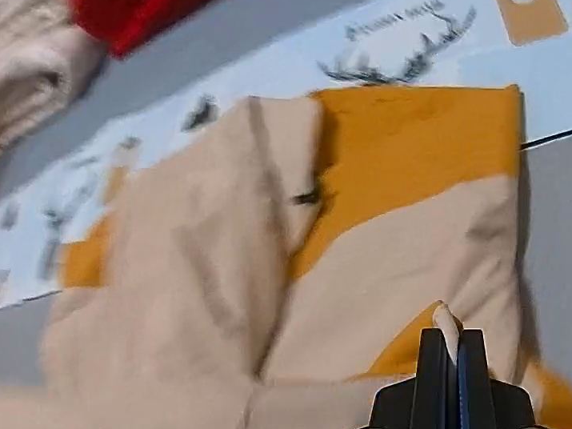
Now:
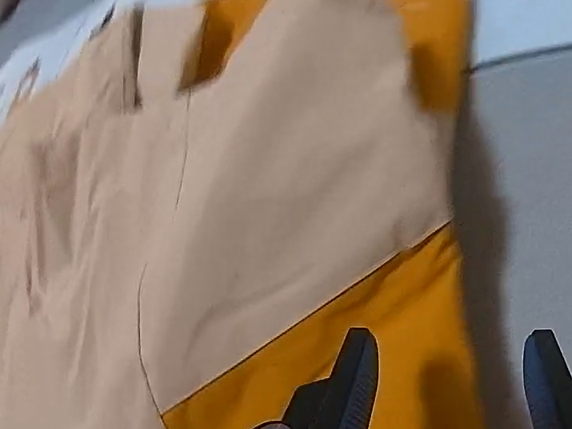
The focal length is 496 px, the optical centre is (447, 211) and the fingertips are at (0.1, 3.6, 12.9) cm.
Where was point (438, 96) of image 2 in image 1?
[504, 174]
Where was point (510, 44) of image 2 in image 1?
[549, 129]
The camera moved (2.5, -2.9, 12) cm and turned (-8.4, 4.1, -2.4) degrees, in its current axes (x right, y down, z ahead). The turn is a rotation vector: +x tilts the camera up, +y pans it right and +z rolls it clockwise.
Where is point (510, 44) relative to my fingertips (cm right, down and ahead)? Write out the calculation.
Same point in image 1: (549, 129)
Lens distortion: too large to triangulate
Estimated depth ≈ 26.3 cm
Right of the camera ≈ 3.5 cm
Down from the camera ≈ -9.3 cm
Offset = (right, down, depth) − fingertips = (3.5, -9.3, 26.3) − (0.1, 3.6, 12.9) = (3.4, -12.9, 13.4) cm
Between the fingers? no
